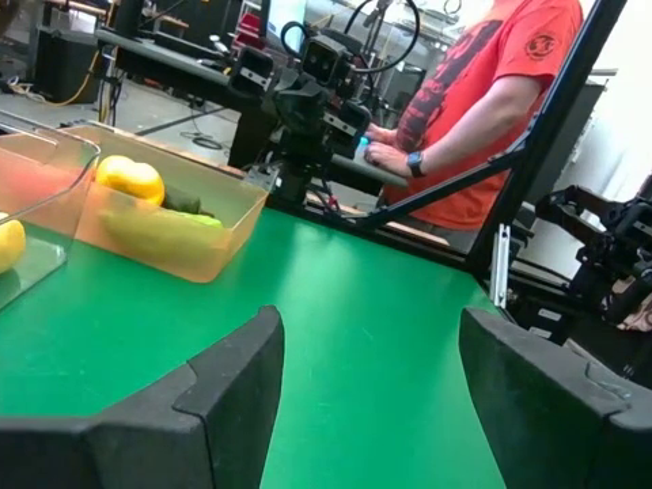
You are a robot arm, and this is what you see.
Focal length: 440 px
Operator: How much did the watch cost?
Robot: I can't tell the watch's price from the photo.
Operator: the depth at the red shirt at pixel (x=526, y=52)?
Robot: I'd say 902mm.
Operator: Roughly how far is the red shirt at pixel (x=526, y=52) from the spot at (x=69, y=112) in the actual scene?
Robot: 3797mm or so.
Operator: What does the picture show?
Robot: A robot gripper's view of a green tabletop with bins of yellow and green produce-like items at the left, while a person stands among robotic equipment in the background.
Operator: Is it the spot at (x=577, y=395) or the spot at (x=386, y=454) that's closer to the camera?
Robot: Closer: the spot at (x=577, y=395)
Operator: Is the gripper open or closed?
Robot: It's open.
